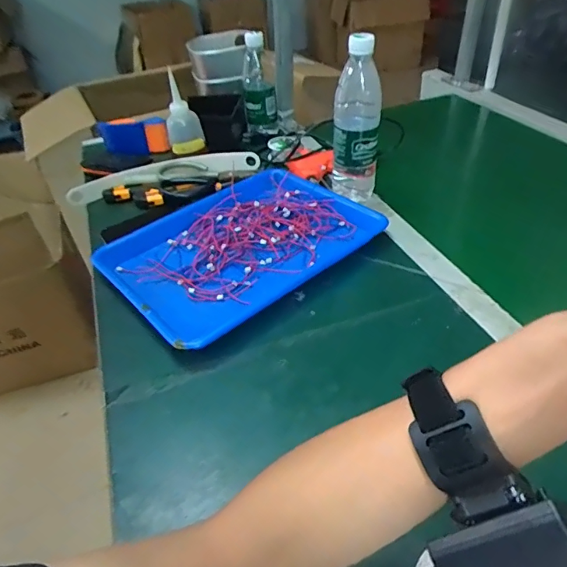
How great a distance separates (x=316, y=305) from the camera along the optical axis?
0.547 meters

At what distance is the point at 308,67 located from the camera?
1.317 metres

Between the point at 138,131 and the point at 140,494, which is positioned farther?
the point at 138,131

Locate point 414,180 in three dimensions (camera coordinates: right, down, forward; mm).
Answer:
(325, -256, 1149)

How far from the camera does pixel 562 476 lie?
0.389 metres

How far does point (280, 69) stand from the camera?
35.51 inches

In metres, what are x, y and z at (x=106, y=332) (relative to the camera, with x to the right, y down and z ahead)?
(-0.214, 0.059, 0.564)

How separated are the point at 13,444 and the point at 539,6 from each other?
1807mm

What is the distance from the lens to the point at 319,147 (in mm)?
806

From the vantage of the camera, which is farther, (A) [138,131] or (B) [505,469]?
(A) [138,131]

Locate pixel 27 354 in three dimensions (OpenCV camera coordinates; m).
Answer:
(-0.759, 0.210, 1.376)

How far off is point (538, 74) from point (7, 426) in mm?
1640

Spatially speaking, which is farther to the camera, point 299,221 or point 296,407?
point 299,221

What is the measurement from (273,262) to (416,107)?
693mm

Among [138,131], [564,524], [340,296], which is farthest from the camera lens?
[138,131]

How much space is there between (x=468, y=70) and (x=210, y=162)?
2.172 feet

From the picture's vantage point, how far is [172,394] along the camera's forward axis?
18.29 inches

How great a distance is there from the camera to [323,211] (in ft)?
2.223

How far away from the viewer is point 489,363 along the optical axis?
0.224 metres

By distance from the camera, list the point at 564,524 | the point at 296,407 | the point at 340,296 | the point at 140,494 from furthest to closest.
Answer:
1. the point at 340,296
2. the point at 296,407
3. the point at 140,494
4. the point at 564,524

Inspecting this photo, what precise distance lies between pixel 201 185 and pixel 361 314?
380 mm

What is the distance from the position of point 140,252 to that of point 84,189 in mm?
208

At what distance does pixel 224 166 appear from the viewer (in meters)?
0.771
